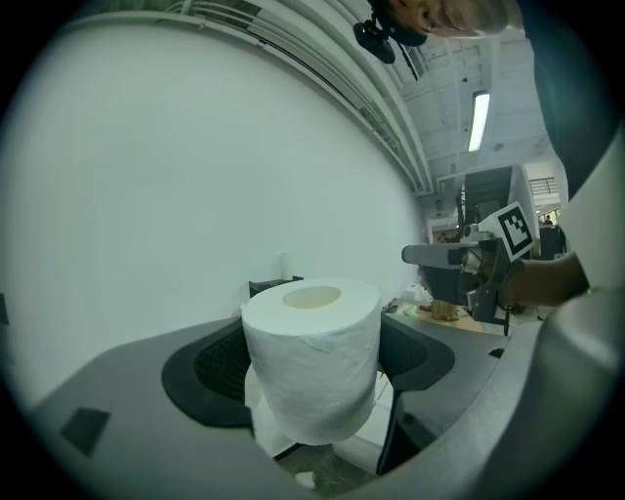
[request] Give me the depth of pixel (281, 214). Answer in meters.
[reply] The depth is 0.575 m.
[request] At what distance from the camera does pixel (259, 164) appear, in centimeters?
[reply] Close to 50.6 cm.
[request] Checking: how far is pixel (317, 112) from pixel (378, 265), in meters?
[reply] ~1.268 m
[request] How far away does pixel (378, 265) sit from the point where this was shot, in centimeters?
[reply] It's roughly 122.6 cm from the lens.
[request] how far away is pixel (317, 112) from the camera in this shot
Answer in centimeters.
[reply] Around 77.4 cm.
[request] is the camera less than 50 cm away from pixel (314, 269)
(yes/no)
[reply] No
